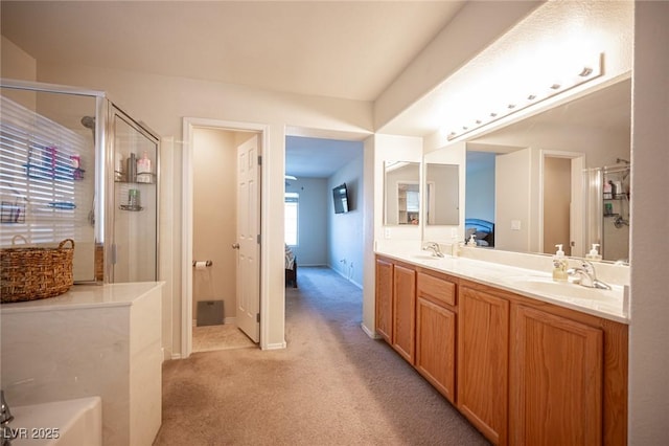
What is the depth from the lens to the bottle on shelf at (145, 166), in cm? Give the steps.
Opposite edges: (144, 153), (144, 183)
Physical size across the line of sight ≈ 25.1 cm
Size in the image = 183 − 153 = 30 px
Focal length ≈ 290 px
Depth = focal length × physical size ÷ size in the image = 290 × 25.1 ÷ 30 = 242.6 cm
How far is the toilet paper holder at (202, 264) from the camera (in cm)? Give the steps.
Opposite edges: (192, 264), (212, 264)
Physical size across the line of sight ≈ 23.5 cm
Size in the image = 212 − 192 = 20 px
Depth = focal length × physical size ÷ size in the image = 290 × 23.5 ÷ 20 = 340.8 cm
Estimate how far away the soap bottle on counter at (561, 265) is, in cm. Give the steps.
Opposite edges: (560, 244), (560, 281)
Physical size across the line of sight ≈ 21.3 cm
Size in the image = 281 − 244 = 37 px
Depth = focal length × physical size ÷ size in the image = 290 × 21.3 ÷ 37 = 166.9 cm
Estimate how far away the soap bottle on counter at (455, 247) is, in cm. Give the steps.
Opposite edges: (457, 237), (455, 257)
Physical size across the line of sight ≈ 18.5 cm
Size in the image = √((457 − 455)² + (257 − 237)²) = 20 px
Depth = focal length × physical size ÷ size in the image = 290 × 18.5 ÷ 20 = 268.2 cm
